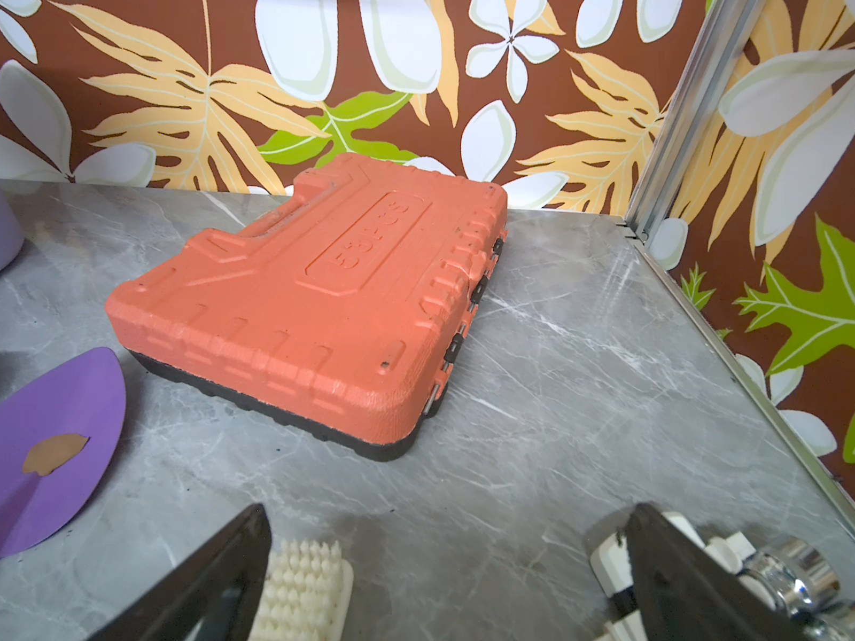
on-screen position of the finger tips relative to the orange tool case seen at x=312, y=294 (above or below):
below
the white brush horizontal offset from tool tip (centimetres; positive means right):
-5.4
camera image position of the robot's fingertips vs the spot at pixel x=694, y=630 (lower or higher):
higher
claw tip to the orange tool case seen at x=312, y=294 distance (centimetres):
15.8
